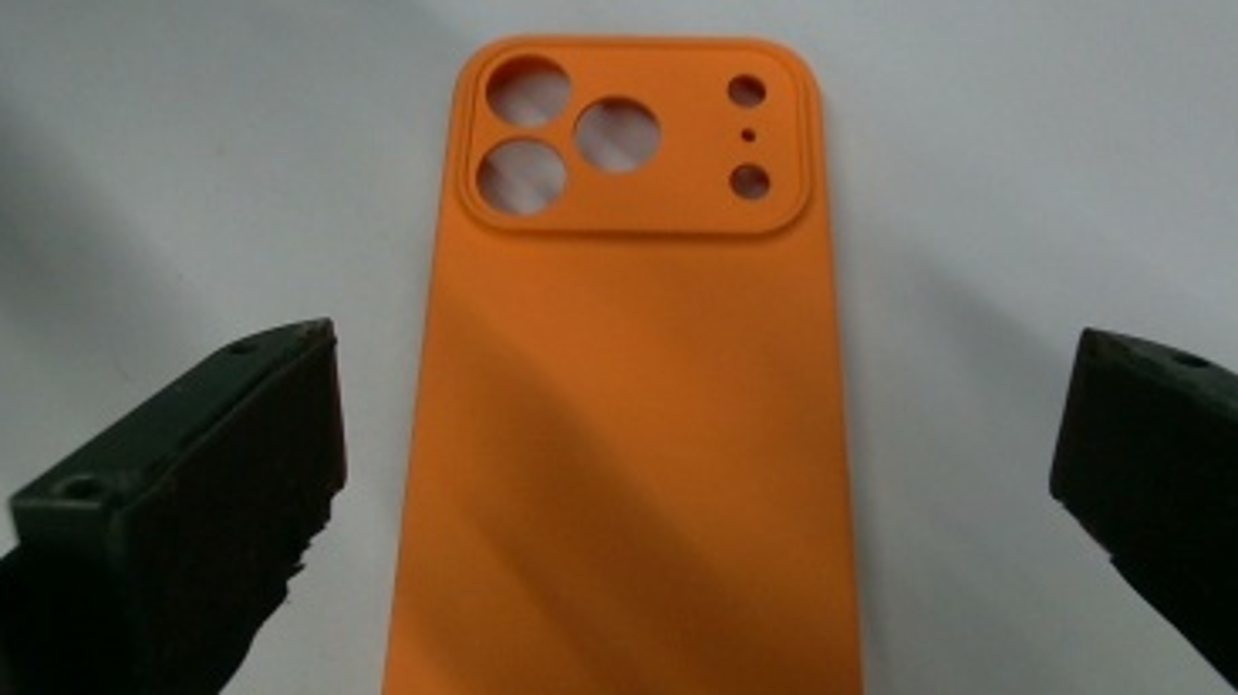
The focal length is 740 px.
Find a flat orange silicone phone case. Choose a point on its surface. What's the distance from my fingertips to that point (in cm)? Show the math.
Where the fingertips would meet: at (682, 333), depth ≈ 11.2 cm
Flat orange silicone phone case: at (635, 393), depth ≈ 12.6 cm
Forward = object depth - fingertip depth = 12.6 - 11.2 = 1.4 cm
Right of the fingertips ≈ -0.7 cm
Down from the fingertips ≈ 1.1 cm
Total distance = √(forward² + right² + down²) = √(1.4² + (-0.7)² + 1.1²) = 1.9 cm
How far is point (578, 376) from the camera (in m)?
0.128
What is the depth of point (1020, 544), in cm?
12.8
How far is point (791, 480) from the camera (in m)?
0.121
